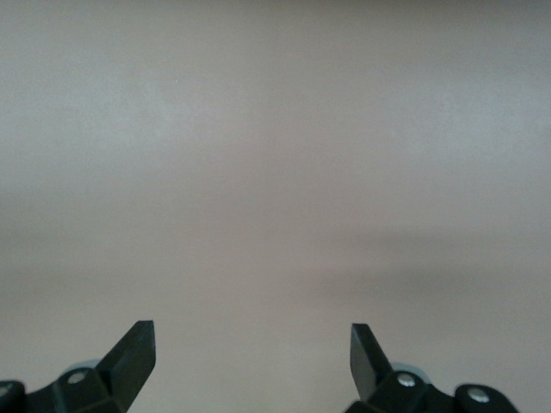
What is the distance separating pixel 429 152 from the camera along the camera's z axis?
1.823ft

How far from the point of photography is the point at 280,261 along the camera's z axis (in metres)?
0.584

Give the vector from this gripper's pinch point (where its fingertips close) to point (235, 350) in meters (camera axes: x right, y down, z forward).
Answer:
(-0.067, 0.202, 0.444)

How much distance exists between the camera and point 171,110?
21.28 inches

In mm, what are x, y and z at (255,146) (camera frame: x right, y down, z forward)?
(-37, -101, 552)

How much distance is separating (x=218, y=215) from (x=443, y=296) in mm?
427

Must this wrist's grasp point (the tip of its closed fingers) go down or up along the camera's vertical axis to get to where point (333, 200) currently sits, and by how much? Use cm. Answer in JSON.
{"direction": "up", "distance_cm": 7.3}

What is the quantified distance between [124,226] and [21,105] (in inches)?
9.99

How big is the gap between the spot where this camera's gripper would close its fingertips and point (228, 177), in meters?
0.417

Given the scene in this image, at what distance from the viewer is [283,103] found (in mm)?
541

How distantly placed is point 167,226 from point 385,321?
0.423m

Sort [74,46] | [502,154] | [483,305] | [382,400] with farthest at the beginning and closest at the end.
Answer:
[483,305] > [502,154] > [74,46] > [382,400]

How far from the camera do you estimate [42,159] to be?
0.551 meters

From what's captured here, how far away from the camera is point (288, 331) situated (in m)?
0.604

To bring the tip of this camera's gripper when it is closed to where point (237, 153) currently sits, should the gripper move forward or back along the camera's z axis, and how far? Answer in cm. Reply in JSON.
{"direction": "forward", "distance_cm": 38.9}

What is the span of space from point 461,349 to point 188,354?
19.88 inches

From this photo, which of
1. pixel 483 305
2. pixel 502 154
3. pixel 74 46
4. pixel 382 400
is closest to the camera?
pixel 382 400

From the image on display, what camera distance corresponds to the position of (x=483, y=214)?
1.879 feet

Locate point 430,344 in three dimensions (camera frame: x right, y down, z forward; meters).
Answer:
(0.282, 0.252, 0.609)

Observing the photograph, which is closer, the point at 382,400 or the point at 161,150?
the point at 382,400

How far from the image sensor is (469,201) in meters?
0.569

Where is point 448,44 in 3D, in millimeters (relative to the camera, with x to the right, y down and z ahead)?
(273, -262, 528)

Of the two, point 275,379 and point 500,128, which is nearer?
point 500,128

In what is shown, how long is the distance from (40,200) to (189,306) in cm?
31.3

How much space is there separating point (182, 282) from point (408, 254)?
400 millimetres

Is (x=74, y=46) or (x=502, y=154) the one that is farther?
(x=502, y=154)

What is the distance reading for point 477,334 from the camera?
0.606 metres
